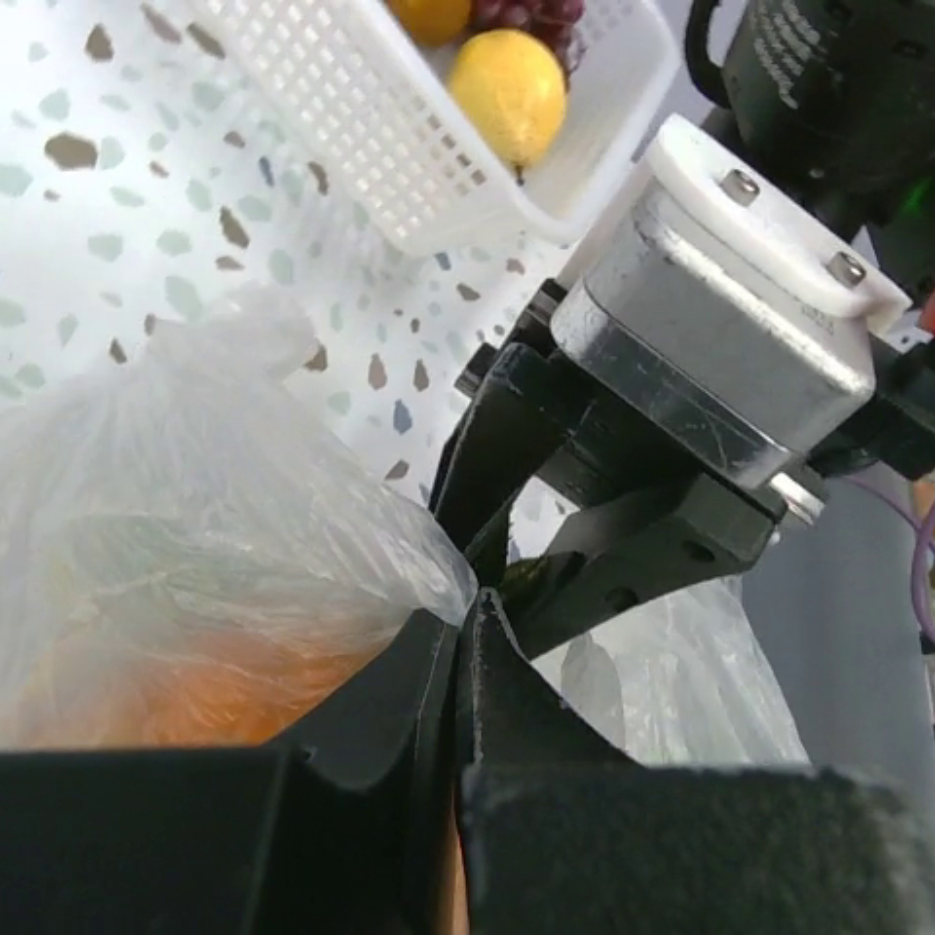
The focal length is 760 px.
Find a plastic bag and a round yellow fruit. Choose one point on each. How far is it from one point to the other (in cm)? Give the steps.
Plastic bag: at (234, 554), depth: about 16.6 cm
Round yellow fruit: at (507, 82), depth: about 45.4 cm
Difference in the image plane: about 26.0 cm
Depth difference = 45.4 - 16.6 = 28.8 cm
Distance = sqrt(difference in the image plane^2 + depth difference^2) = sqrt(26.0^2 + 28.8^2) = 38.8 cm
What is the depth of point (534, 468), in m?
0.17
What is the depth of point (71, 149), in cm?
30.7
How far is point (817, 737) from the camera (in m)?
0.63
